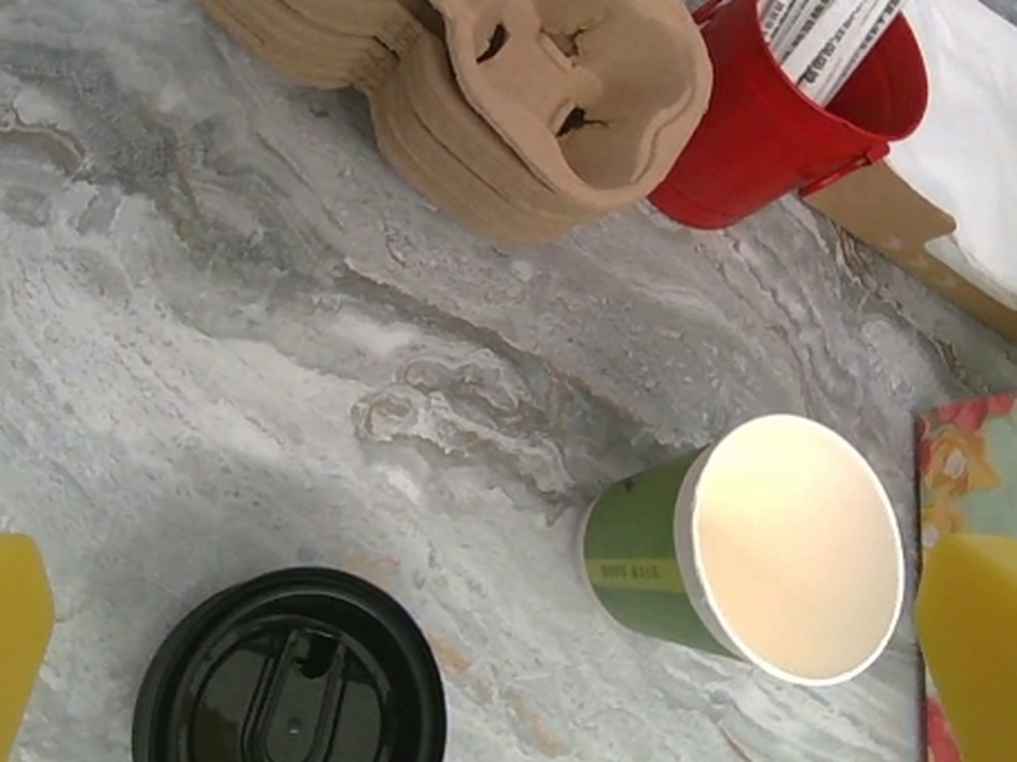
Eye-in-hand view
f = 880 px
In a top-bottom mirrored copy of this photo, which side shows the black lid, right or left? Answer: left
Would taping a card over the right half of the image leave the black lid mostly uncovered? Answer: yes
